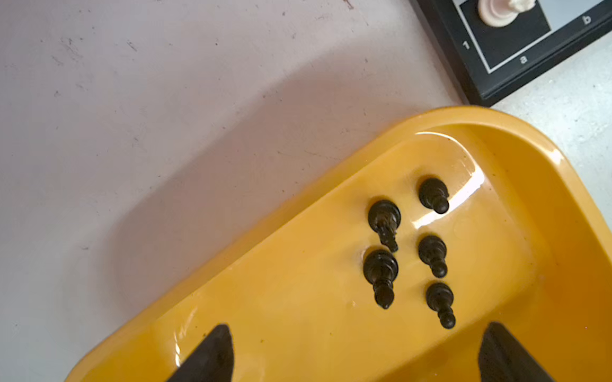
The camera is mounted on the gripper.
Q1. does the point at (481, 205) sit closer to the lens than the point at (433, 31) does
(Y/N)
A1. N

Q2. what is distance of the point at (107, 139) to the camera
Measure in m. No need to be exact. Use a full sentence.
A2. In camera coordinates, the point at (107, 139) has a depth of 0.21 m.

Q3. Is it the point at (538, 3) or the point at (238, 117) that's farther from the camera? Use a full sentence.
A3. Between the point at (538, 3) and the point at (238, 117), the more distant from the lens is the point at (238, 117).

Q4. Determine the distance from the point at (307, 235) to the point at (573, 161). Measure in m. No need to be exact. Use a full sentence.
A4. The Euclidean distance from the point at (307, 235) to the point at (573, 161) measures 0.15 m.

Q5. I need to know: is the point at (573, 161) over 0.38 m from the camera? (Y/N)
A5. N

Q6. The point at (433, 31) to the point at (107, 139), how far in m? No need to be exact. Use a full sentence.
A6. The Euclidean distance from the point at (433, 31) to the point at (107, 139) measures 0.18 m.

